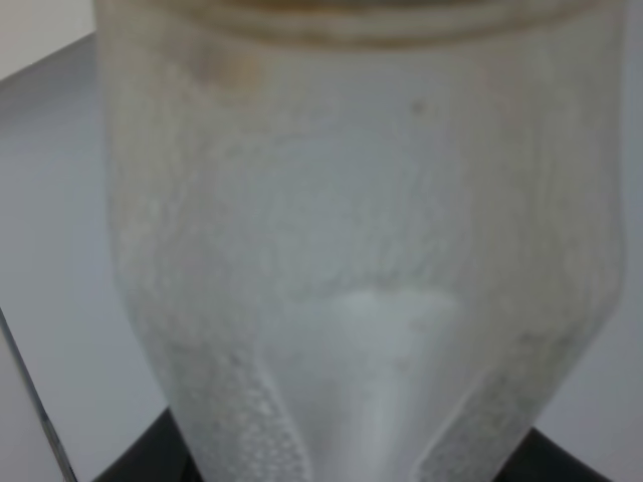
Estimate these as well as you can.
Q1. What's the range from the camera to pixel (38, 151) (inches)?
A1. Close to 13 inches.

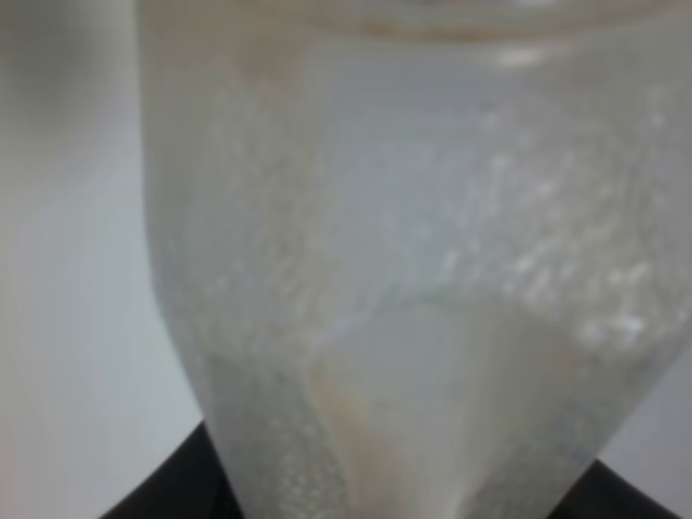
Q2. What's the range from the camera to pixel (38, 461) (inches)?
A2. Close to 10 inches.

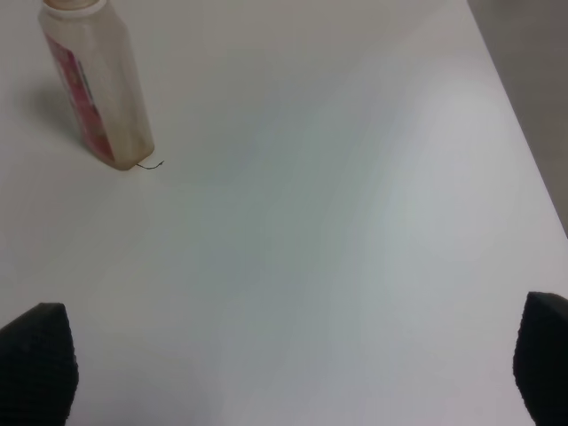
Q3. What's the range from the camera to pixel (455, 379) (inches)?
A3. Close to 15 inches.

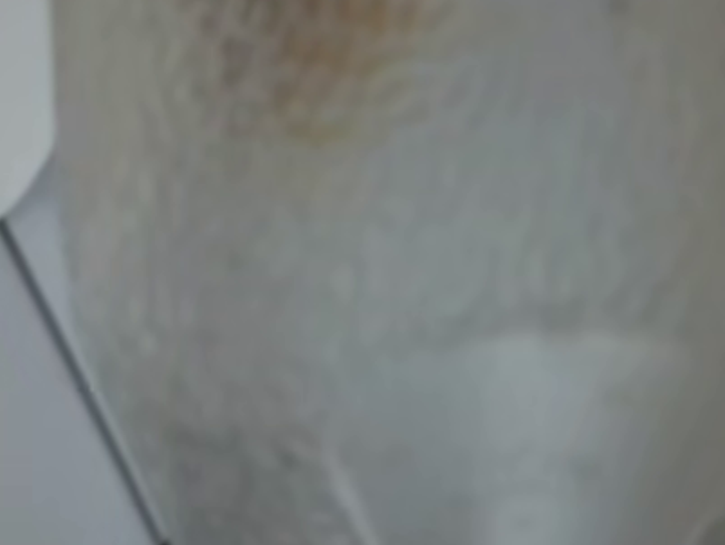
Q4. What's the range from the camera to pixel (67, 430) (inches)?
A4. Close to 14 inches.

